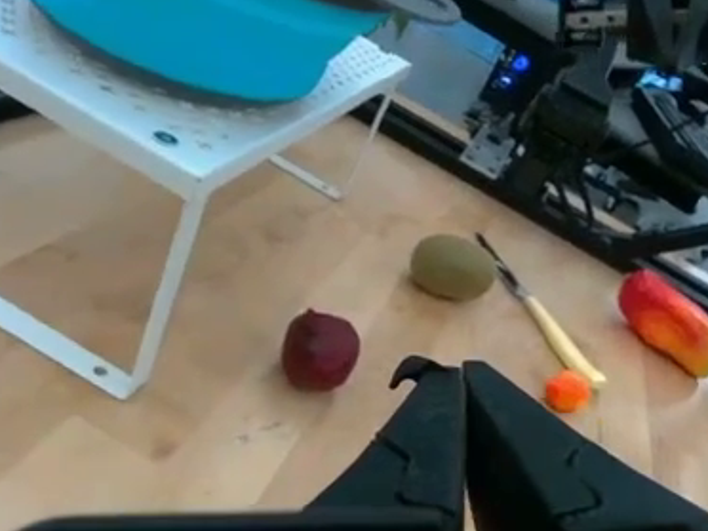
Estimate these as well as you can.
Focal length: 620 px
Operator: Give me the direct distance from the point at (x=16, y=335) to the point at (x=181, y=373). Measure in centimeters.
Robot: ~8 centimeters
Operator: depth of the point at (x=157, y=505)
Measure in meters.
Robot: I'd say 0.28 meters.
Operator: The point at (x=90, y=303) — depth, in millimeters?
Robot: It's roughly 356 millimeters from the lens.
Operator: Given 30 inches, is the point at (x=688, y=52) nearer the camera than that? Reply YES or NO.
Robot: YES
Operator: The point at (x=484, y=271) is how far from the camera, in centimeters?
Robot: Maybe 50 centimeters.
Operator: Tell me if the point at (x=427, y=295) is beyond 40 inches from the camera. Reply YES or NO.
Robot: NO
